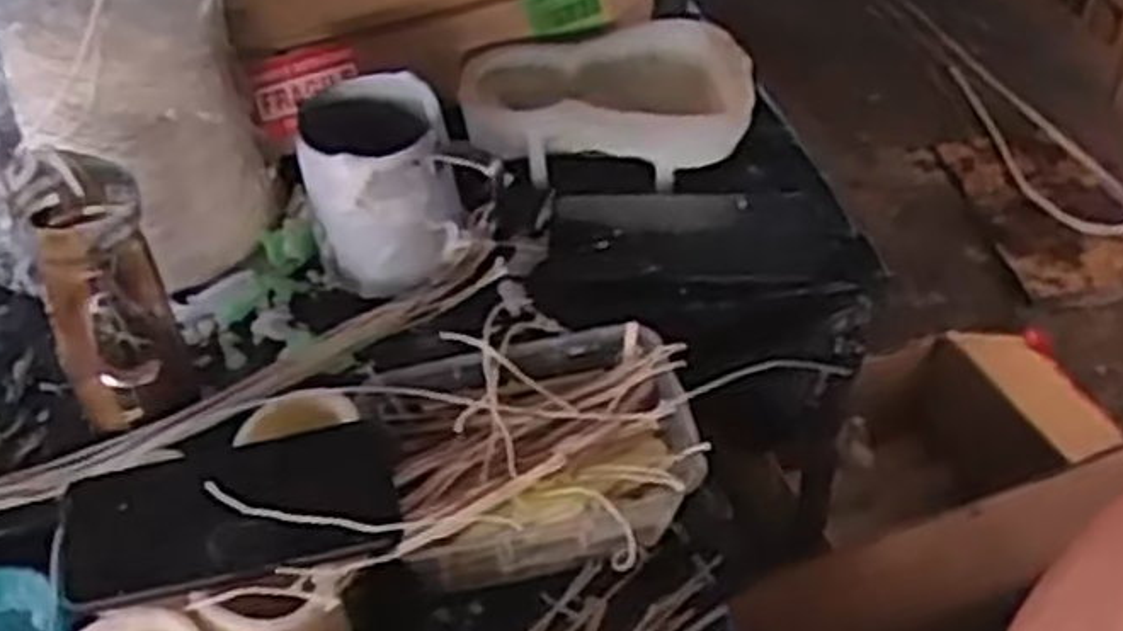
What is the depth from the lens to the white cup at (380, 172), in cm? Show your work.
Edges: (354, 78), (407, 292)
True size across the view ≈ 12.9 cm
Size in the image = √((407 - 354)² + (292 - 78)²) = 220 px
Focal length ≈ 1280 px
Depth = focal length · true size / size in the image = 1280 · 12.9 / 220 = 75.1 cm
